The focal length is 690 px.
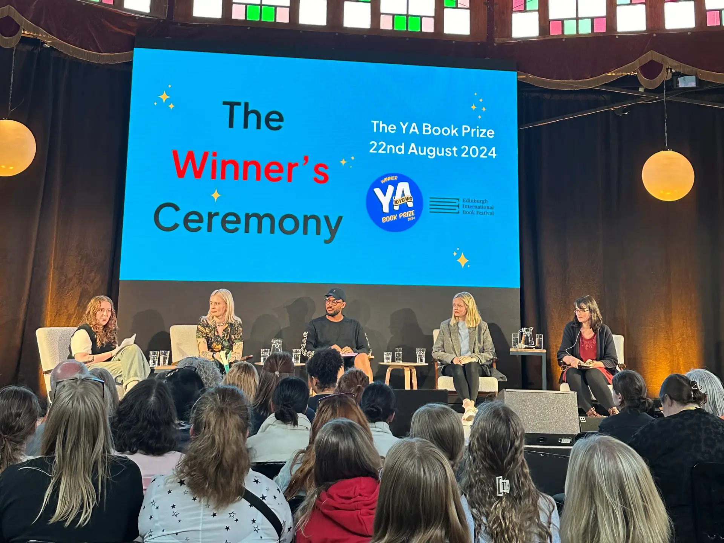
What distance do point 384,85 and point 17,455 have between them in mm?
5188

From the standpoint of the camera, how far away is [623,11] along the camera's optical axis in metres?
6.76

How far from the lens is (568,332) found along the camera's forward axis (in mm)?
5562

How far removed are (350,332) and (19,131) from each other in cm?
312

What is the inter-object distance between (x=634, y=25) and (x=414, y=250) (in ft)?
10.2

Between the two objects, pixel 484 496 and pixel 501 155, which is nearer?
pixel 484 496

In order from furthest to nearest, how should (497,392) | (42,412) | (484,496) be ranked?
(497,392), (42,412), (484,496)

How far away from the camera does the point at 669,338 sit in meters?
6.95

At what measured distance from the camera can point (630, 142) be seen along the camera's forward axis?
23.3ft

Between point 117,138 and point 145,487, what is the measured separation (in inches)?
196

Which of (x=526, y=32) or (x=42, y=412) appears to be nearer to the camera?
(x=42, y=412)

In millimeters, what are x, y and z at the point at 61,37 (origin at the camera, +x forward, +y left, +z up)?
(5926, 2592, 2020)

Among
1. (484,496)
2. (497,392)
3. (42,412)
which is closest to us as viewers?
(484,496)

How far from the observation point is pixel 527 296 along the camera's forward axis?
692 centimetres

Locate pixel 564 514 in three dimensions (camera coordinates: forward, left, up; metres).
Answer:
(1.58, -0.47, -0.56)

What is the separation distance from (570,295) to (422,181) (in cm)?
193

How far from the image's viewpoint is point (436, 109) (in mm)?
6582

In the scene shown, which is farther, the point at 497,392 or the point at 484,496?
the point at 497,392

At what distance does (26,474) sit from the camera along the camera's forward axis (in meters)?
1.72

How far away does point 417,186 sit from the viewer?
6477mm

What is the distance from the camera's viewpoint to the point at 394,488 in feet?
4.77

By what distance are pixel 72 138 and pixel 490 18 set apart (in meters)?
4.21

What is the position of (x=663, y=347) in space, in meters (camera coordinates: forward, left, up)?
(6.93, -3.04, -0.77)
